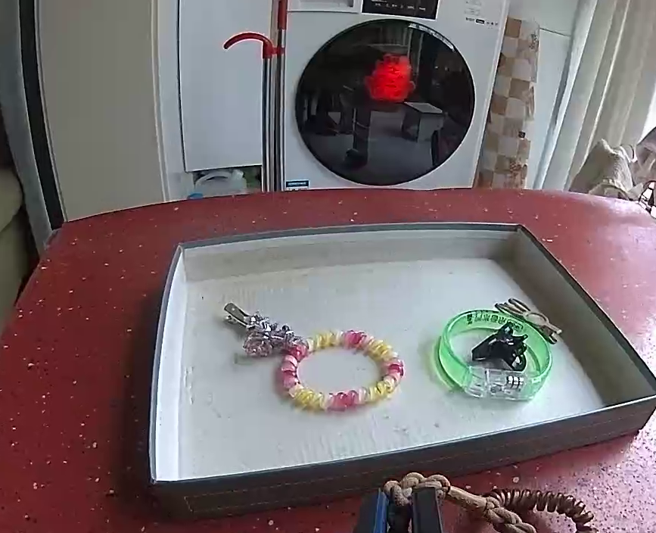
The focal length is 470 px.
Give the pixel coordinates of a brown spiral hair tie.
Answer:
(554, 527)

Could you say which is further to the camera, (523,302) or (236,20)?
(236,20)

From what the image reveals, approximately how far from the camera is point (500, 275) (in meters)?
0.376

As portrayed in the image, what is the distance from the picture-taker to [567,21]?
127.9 centimetres

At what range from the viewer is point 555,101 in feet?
4.708

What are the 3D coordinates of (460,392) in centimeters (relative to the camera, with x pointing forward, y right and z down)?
(26.4, 7.9, 7.4)

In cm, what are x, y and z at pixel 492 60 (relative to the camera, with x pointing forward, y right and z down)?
(119.7, 43.2, -61.4)

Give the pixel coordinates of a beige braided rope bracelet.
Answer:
(498,523)

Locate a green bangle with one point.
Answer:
(494, 353)

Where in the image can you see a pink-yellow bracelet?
[340,379]

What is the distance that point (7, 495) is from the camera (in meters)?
0.204

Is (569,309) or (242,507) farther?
(569,309)

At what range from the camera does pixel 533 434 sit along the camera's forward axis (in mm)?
207

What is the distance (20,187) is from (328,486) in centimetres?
108.2

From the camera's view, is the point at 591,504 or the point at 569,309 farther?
the point at 569,309

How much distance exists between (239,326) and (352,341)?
8.0 cm

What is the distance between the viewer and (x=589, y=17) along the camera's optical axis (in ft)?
4.021

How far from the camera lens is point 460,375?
26.6 cm

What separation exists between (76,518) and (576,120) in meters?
1.398

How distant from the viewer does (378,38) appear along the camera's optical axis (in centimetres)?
113.6

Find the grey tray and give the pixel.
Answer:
(345, 444)

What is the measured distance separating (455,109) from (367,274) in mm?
1062

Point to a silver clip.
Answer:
(263, 334)
